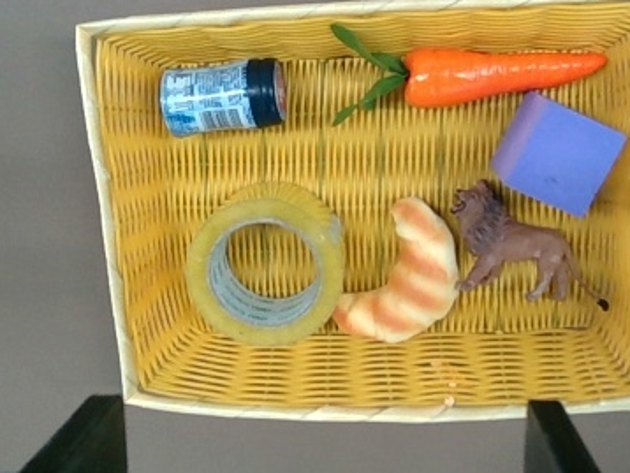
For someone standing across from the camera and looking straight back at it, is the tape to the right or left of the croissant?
Right

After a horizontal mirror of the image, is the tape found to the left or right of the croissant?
Right

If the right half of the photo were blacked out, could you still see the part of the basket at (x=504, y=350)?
No

